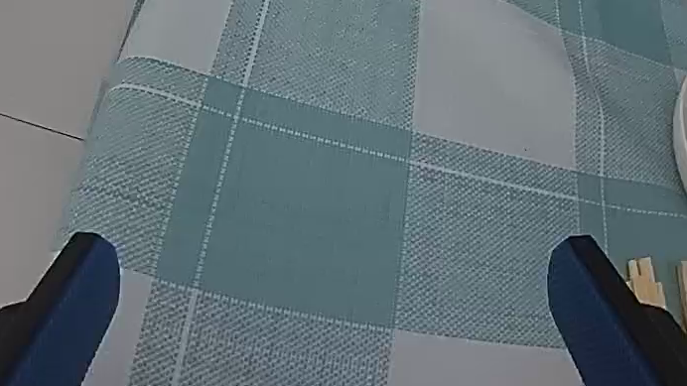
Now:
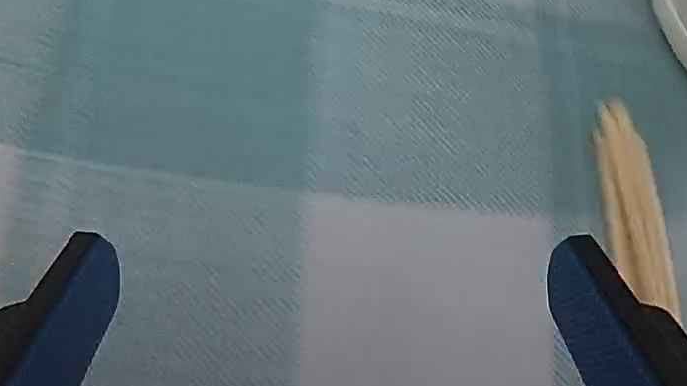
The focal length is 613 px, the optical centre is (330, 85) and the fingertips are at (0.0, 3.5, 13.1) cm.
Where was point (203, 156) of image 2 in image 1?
[305, 293]
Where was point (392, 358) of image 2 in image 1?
out of view
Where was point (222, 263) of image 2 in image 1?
[319, 382]
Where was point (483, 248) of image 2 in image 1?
[530, 377]
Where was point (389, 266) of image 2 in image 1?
out of view
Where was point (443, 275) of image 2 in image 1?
out of view
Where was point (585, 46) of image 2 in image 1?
[619, 203]
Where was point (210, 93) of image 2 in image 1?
[312, 241]
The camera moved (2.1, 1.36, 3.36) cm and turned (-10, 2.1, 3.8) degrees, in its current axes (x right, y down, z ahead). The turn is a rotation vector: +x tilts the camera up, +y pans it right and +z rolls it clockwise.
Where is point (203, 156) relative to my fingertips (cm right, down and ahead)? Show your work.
Match in image 1: (305, 293)
Lens distortion: small
With the camera's turn undone = (305, 293) rotated by (10, -2.1, -3.8) degrees = (294, 181)
Parallax in x = 294 - 203 = 91 px
Pixels from centre = 294 - 330 = -36 px
Depth = (focal length * move right - pixels from centre * move ahead) / parallax = (613 * 2.1 - (-36) * 3.36) / 91 = (1287.3 - (-120.96)) / 91 = 1408.26 / 91 = 15.5 cm
Right of the camera = (x - centre x) * depth / focal length = (203 - 330) * 15.5 / 613 = -3.2 cm
Down from the camera = (y - centre y) * depth / focal length = (156 - 85) * 15.5 / 613 = 1.8 cm
From the fingertips = (right, down, depth) - fingertips = (-3.2, 1.8, 15.5) - (0.0, 3.5, 13.1) = (-3.2, -1.7, 2.4) cm
Would the fingertips close on that exact spot? no
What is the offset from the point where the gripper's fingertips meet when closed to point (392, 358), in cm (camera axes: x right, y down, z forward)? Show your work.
Match in image 1: out of view, so can't triangulate
Depth: about 13.9 cm
Right of the camera: about 1.5 cm
Down from the camera: about 6.7 cm
From the fingertips = (right, down, depth) - fingertips = (1.5, 6.7, 13.9) - (0.0, 3.5, 13.1) = (1.5, 3.2, 0.8) cm
Would the fingertips close on that exact spot? no
